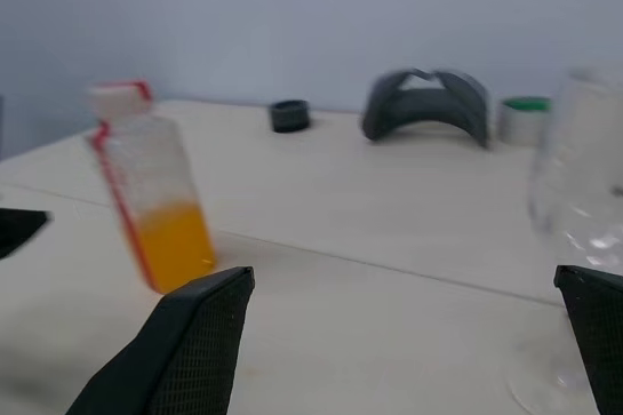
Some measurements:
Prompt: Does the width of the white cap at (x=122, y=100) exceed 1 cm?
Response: yes

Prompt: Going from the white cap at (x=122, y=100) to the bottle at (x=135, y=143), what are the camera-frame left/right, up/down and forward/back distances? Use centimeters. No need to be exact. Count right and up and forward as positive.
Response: +0, -3, +1

